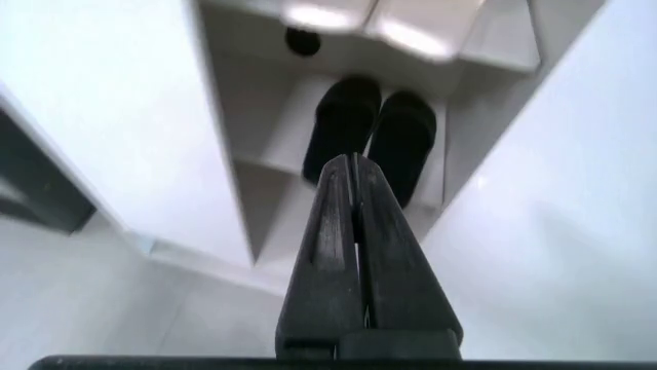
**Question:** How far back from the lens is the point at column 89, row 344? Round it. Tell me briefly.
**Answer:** The point at column 89, row 344 sits about 70 centimeters away.

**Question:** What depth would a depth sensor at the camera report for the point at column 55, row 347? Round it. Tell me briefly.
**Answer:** About 69 centimeters from the camera.

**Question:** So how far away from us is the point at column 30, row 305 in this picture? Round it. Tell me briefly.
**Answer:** I'd say 71 centimeters.

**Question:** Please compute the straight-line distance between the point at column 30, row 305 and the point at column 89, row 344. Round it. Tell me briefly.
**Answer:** The distance is about 16 centimeters.

